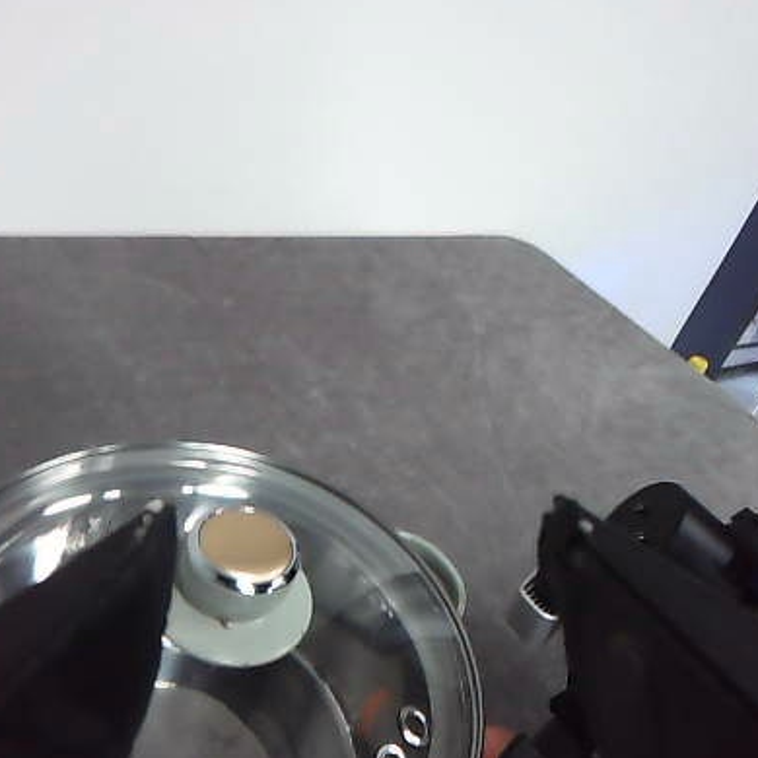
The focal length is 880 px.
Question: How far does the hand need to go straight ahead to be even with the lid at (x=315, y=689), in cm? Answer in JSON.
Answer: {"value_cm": 26.4}

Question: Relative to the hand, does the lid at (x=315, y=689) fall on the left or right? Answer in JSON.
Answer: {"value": "left"}

